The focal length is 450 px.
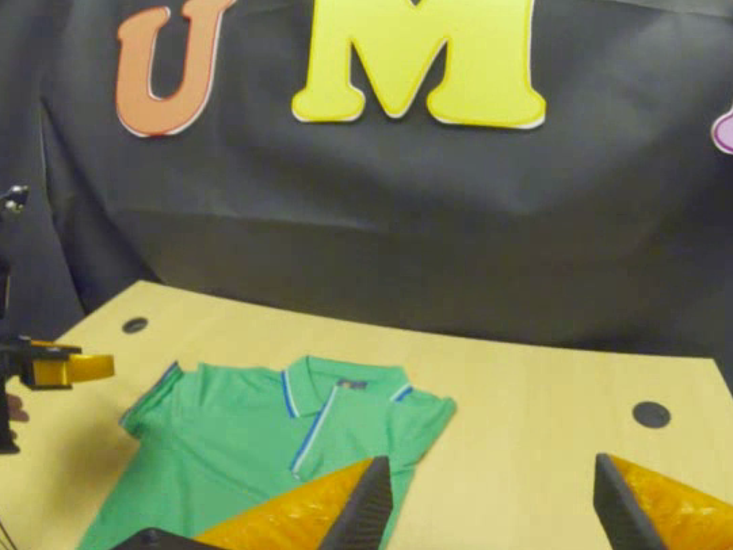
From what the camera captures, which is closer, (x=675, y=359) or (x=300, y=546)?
(x=300, y=546)

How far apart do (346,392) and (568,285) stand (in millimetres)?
350

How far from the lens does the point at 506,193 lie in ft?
1.738

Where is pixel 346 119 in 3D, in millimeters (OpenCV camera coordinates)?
(-38, -240, 569)

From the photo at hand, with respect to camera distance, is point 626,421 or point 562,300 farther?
point 562,300

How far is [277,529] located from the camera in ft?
0.323

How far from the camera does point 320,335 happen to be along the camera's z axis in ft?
2.277

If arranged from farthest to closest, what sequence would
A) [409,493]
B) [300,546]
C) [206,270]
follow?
1. [206,270]
2. [409,493]
3. [300,546]

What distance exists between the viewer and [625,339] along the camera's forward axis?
567 mm

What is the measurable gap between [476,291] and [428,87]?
1.097 feet

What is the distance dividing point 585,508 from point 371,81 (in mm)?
639

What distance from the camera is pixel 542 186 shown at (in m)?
0.506

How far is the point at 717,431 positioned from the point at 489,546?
0.342 m

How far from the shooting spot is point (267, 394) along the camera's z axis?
0.562 m

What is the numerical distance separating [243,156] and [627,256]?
23.45 inches

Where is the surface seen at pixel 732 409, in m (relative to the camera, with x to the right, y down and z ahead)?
(0.481, 0.219, 0.408)

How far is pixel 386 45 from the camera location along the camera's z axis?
50.6cm

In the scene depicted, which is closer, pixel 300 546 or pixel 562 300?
pixel 300 546

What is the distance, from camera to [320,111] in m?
0.578

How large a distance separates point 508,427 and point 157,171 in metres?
0.743

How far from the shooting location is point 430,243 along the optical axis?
605 mm

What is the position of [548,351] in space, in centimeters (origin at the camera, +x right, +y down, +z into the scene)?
(26.7, 13.3, 59.9)

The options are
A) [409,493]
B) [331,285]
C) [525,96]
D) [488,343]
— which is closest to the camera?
[409,493]
